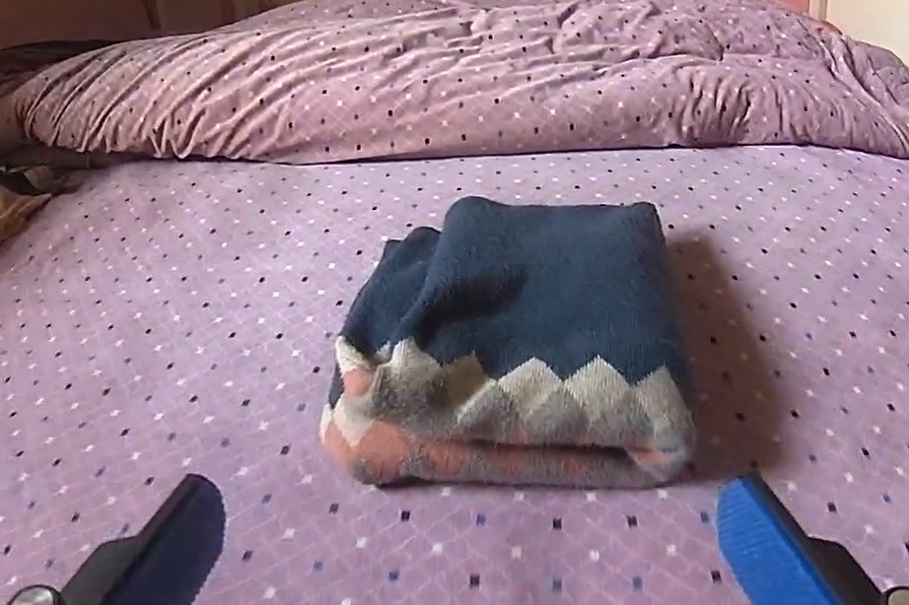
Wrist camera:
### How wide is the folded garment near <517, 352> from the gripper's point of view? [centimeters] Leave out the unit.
26

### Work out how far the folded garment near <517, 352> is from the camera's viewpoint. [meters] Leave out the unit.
0.43

